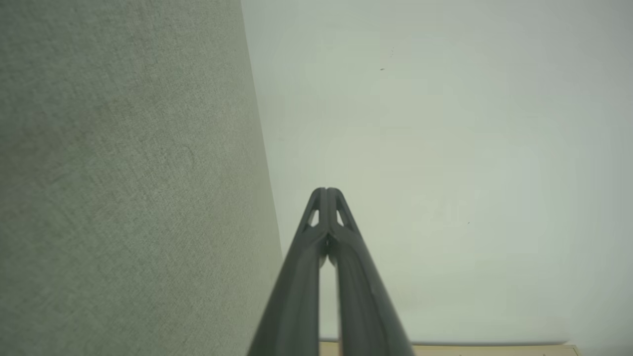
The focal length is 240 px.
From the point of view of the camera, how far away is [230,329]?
0.31m

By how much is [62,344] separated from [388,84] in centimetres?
53.1

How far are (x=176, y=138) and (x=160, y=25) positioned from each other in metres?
0.08

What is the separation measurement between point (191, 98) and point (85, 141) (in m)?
0.11

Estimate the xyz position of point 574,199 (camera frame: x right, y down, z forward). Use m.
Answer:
(0.607, 0.031, 0.530)

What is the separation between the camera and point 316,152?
54.8 centimetres

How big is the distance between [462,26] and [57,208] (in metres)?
0.57

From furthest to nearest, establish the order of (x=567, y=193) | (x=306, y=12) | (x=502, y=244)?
(x=502, y=244), (x=567, y=193), (x=306, y=12)

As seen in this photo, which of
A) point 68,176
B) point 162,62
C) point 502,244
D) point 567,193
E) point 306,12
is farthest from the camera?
point 502,244

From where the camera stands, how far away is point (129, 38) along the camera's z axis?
0.15 meters

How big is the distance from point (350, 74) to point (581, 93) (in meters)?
0.44

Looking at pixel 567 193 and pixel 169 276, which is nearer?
pixel 169 276

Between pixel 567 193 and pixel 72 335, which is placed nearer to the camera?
pixel 72 335

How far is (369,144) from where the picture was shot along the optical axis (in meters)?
0.53

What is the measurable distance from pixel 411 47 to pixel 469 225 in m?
0.45

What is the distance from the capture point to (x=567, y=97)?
44.3 cm

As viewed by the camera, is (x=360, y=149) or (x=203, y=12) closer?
(x=203, y=12)

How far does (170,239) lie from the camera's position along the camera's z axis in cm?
19.0

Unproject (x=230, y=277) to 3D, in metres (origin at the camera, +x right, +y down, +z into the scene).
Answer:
(-0.107, 0.114, 0.297)

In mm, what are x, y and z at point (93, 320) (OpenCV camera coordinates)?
(-129, 78, 131)

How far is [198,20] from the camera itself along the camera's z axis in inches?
8.81

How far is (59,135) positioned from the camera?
0.361 feet

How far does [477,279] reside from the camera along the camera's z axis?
2.232 ft
